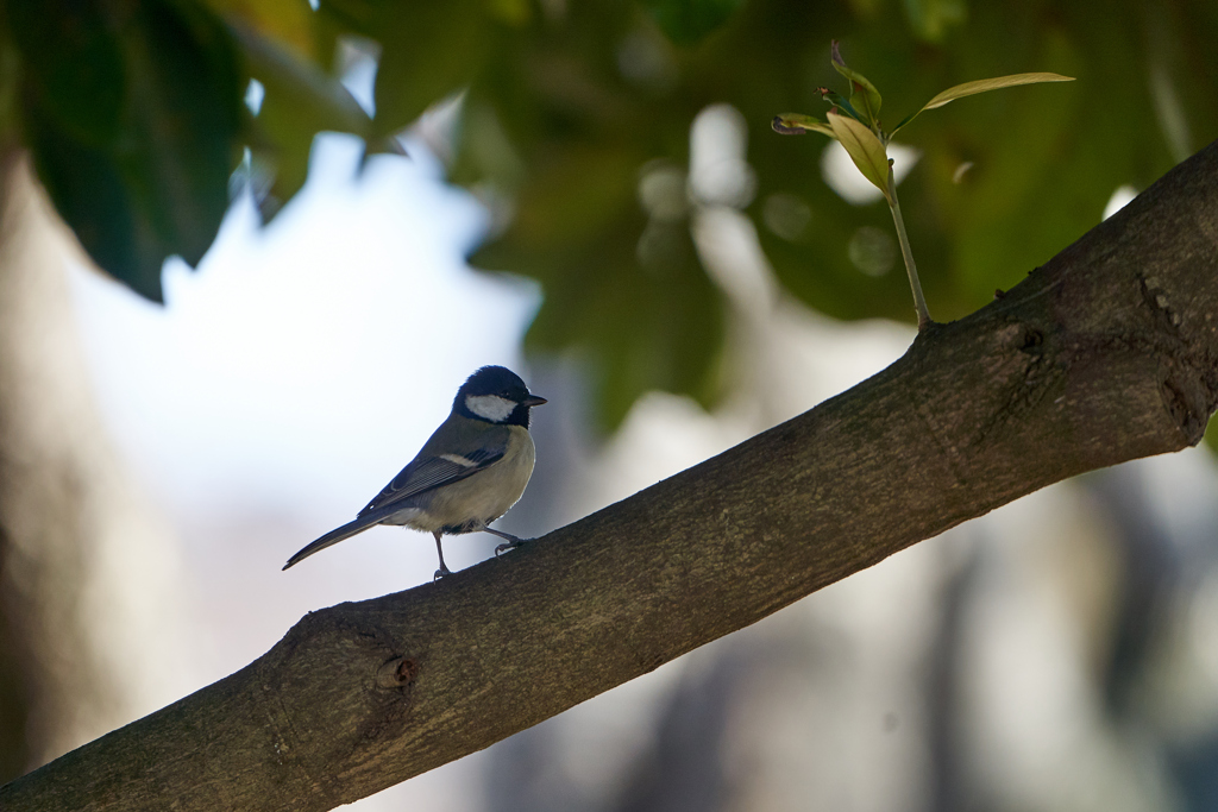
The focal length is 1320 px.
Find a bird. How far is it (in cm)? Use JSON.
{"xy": [459, 469], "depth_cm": 57.2}
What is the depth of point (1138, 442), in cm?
34.0
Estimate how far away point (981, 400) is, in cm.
34.5
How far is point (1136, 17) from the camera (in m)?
0.476
